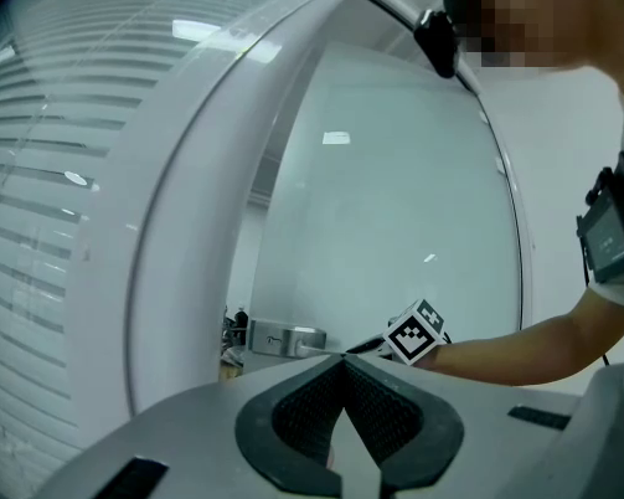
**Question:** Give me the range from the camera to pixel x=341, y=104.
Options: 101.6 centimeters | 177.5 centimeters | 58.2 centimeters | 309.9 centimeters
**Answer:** 58.2 centimeters

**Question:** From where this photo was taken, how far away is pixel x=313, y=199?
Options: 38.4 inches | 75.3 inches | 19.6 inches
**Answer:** 19.6 inches

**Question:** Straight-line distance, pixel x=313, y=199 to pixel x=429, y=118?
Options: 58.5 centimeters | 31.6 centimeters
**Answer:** 58.5 centimeters

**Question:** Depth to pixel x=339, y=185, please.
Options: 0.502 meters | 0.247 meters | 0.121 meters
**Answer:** 0.502 meters

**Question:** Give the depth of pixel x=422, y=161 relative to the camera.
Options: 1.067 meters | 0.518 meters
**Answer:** 0.518 meters

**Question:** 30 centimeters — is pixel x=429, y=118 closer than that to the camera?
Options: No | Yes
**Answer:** No

